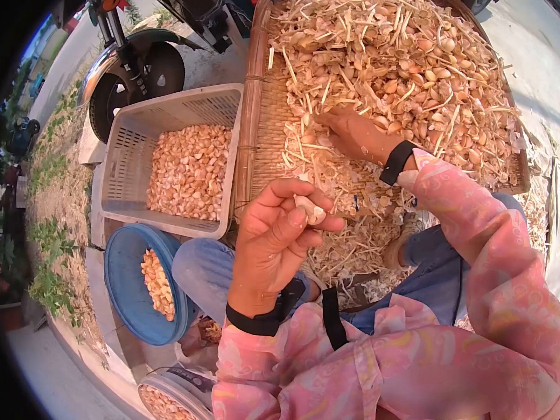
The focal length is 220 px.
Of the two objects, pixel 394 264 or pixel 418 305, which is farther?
pixel 394 264

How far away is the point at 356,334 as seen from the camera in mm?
291

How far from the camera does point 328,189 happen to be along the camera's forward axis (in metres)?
0.373

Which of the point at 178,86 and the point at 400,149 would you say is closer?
the point at 400,149

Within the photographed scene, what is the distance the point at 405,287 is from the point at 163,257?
493 millimetres

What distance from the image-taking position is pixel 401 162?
9.64 inches

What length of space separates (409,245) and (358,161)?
0.952ft

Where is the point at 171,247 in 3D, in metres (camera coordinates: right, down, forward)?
(-0.248, 0.080, 0.437)

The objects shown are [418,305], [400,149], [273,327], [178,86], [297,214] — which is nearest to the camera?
[297,214]

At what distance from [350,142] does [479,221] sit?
0.700ft

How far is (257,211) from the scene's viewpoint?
198mm

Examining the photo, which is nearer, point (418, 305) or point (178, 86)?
point (418, 305)

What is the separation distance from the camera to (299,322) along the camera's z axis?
357mm

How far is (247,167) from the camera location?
0.373 m

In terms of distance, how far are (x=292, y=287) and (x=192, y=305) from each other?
0.312 meters

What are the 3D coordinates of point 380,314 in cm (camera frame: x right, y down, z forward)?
(15.8, 17.1, 29.1)

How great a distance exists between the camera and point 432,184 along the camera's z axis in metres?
0.218

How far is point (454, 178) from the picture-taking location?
19.6 centimetres

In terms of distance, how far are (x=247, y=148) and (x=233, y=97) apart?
0.237 metres

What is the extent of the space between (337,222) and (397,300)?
10.51 inches

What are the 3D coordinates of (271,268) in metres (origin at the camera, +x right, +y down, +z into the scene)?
(-0.008, 0.051, 0.184)

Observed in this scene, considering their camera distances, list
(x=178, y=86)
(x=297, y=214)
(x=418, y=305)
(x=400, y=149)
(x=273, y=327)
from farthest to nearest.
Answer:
1. (x=178, y=86)
2. (x=418, y=305)
3. (x=400, y=149)
4. (x=273, y=327)
5. (x=297, y=214)

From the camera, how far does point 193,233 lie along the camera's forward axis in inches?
18.12
